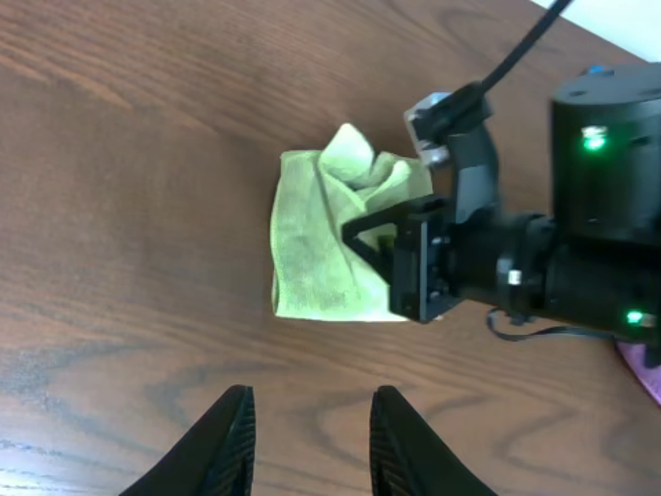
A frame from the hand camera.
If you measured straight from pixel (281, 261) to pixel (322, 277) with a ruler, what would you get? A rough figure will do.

about 4 cm

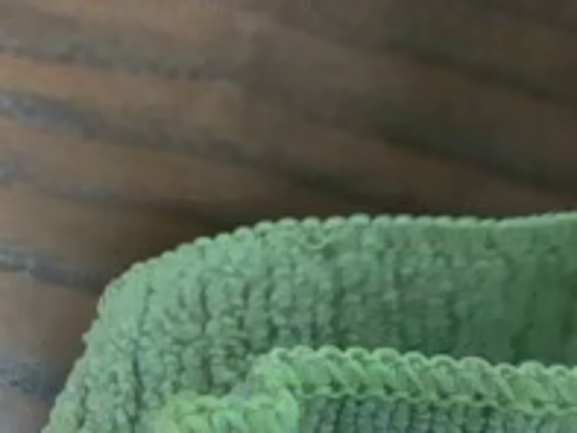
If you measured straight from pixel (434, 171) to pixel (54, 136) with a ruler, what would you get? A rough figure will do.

about 5 cm

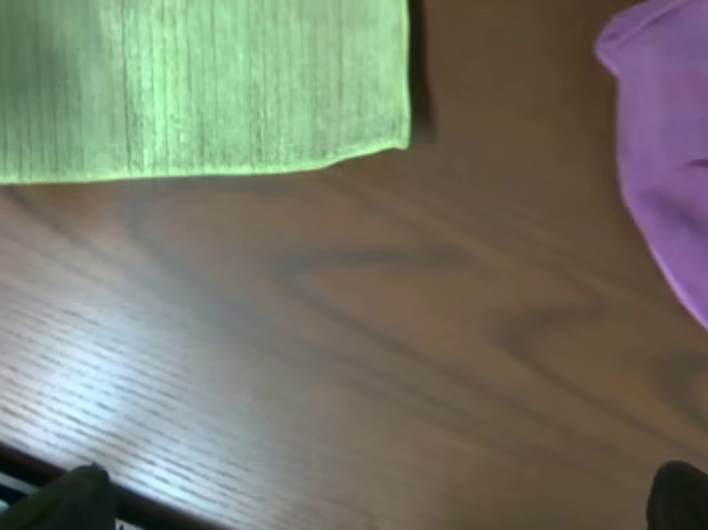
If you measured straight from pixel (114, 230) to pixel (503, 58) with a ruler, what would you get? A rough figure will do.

about 25 cm

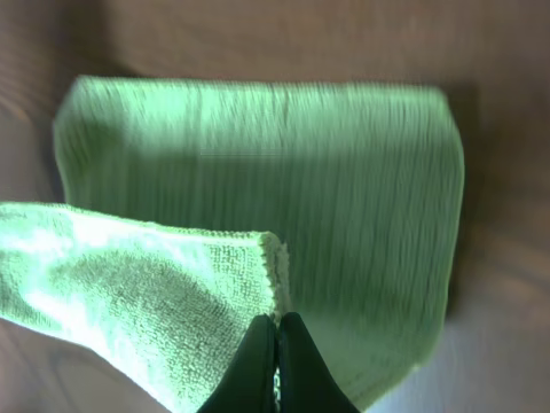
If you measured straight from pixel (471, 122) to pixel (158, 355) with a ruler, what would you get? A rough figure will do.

about 17 cm

